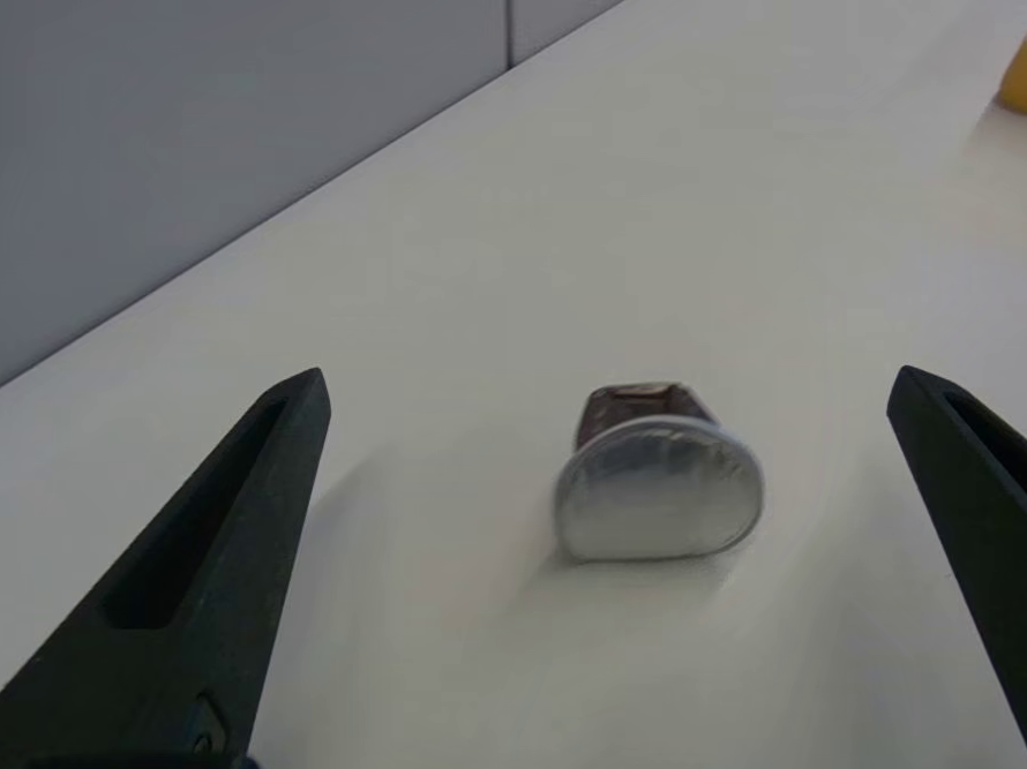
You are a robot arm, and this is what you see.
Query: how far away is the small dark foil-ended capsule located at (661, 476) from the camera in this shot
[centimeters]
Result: 12.3 cm, roughly.
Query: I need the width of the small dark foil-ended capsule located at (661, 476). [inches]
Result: Around 1.3 in, I'd say.
